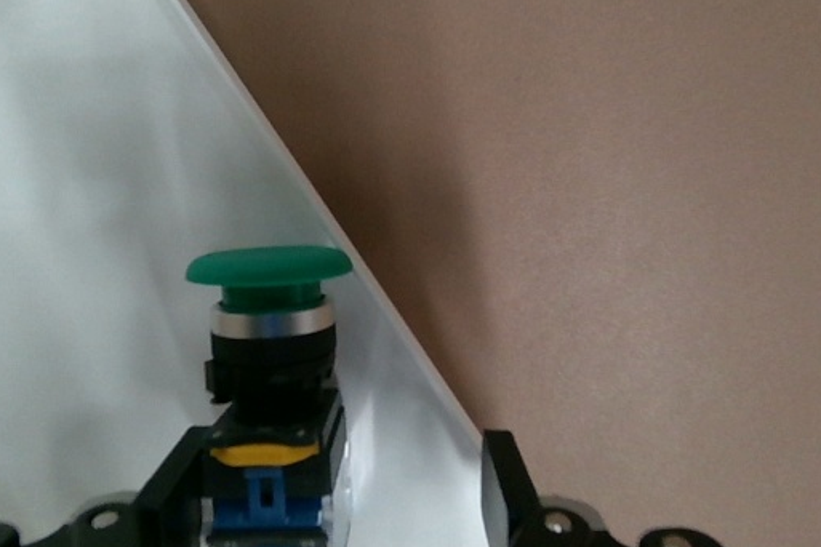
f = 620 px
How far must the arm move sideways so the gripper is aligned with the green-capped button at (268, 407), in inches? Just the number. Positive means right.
-0.7
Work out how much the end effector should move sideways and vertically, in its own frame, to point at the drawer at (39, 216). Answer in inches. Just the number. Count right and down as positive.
[-3.6, -2.5]
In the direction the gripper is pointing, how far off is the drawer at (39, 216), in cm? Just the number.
2.0
